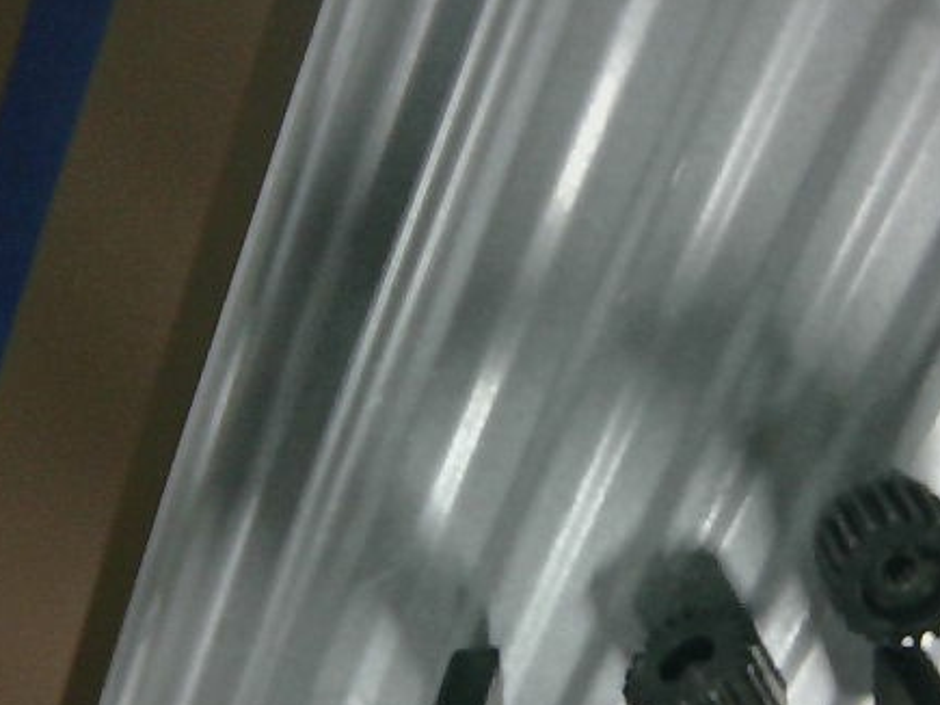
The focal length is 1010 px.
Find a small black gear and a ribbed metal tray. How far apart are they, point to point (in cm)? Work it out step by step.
Small black gear: pixel (897, 559), depth ≈ 14.3 cm
Ribbed metal tray: pixel (733, 165), depth ≈ 13.6 cm
Difference across the image ≈ 6.0 cm
Depth difference = 14.3 − 13.6 = 0.7 cm
Straight-line distance = √(difference across the image² + depth difference²) = √(6.0² + 0.7²) = 6.0 cm
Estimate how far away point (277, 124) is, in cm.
13.4
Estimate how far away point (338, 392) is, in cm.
14.3
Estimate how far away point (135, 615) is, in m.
0.153
